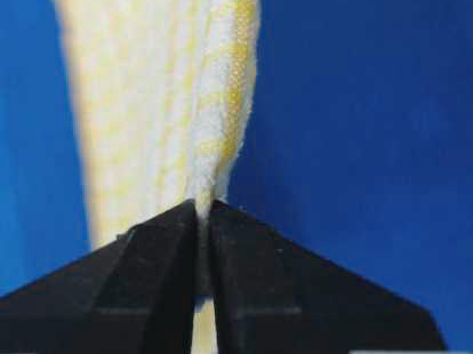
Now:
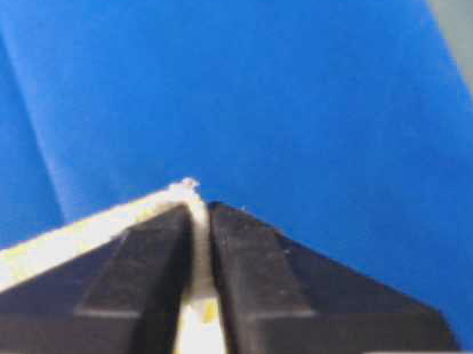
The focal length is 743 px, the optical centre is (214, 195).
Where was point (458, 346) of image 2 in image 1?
on the gripper
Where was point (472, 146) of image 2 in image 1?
out of view
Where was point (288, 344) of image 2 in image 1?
on the gripper
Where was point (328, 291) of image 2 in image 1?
on the gripper
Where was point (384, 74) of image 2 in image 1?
out of view
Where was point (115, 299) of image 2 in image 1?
on the gripper
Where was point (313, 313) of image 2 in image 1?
on the gripper
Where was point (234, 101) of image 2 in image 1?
out of view
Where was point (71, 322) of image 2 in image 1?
on the gripper
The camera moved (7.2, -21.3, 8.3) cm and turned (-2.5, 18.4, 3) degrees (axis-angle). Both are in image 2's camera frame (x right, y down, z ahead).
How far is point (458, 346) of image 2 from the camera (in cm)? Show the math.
Same point in image 1: it moves with the camera, so can't triangulate
Depth ≈ 8.2 cm
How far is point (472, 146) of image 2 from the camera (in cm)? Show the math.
Same point in image 1: out of view, so can't triangulate
Depth ≈ 27.9 cm
